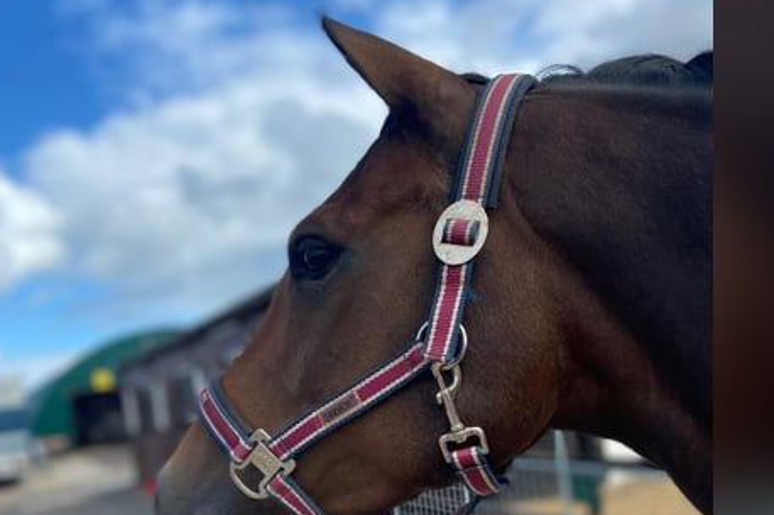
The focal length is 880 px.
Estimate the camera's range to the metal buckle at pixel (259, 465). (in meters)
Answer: About 1.167 meters
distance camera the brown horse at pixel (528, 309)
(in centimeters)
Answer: About 105.1 centimeters
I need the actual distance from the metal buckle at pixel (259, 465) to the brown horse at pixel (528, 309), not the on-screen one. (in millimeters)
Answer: About 405 millimeters
